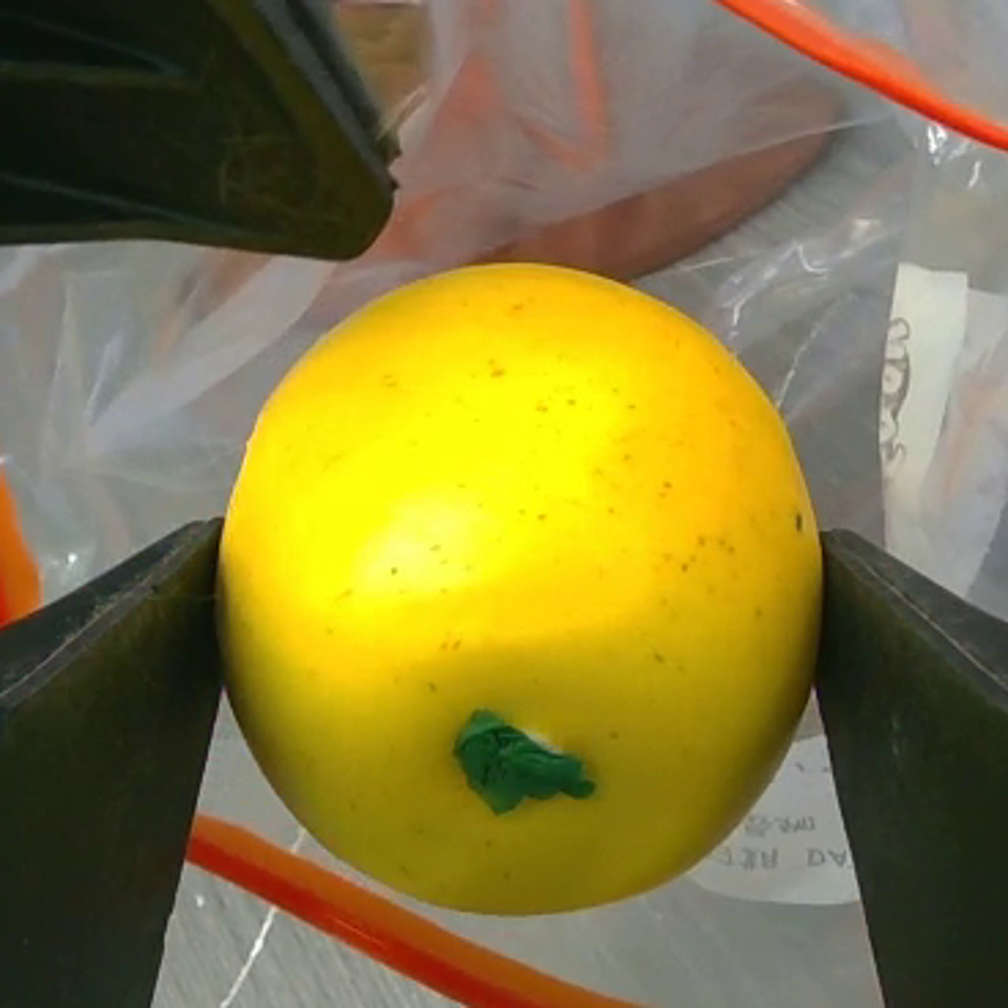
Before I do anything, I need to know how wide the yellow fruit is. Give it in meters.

0.07 m

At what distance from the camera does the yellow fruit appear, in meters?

0.11 m

